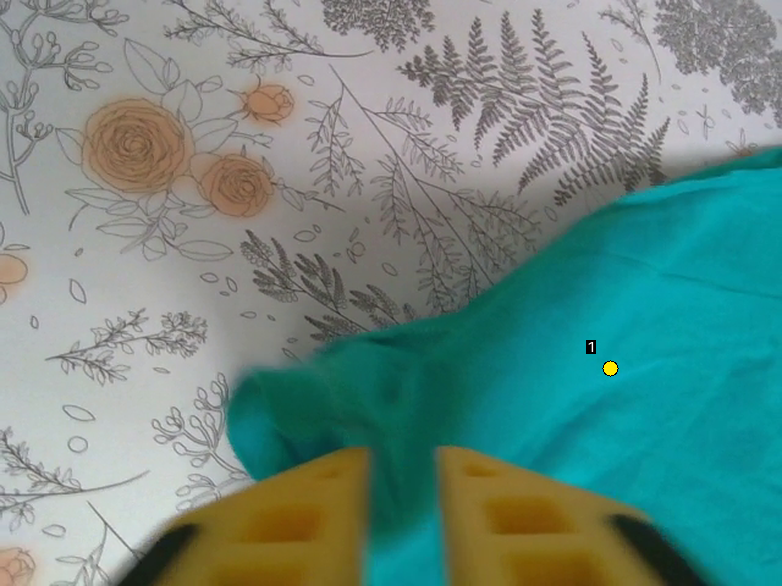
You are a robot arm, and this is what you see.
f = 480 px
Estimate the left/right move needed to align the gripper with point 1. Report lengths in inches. right: 3.9 in
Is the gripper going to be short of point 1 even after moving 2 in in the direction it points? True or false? true
